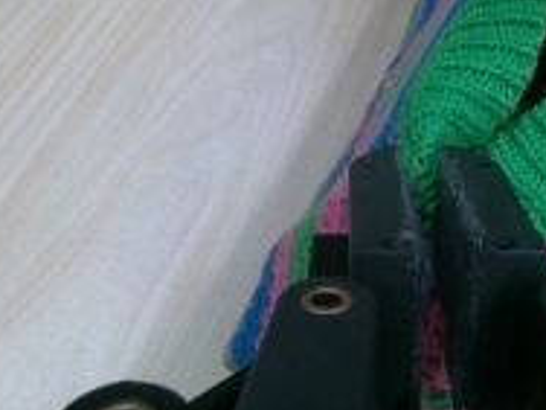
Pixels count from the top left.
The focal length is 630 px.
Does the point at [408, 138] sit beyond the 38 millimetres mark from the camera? yep
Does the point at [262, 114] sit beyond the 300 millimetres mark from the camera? nope
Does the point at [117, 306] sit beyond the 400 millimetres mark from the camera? nope
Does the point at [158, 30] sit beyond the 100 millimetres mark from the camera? yep
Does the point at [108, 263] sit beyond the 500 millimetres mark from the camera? nope
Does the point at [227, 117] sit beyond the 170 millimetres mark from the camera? yep
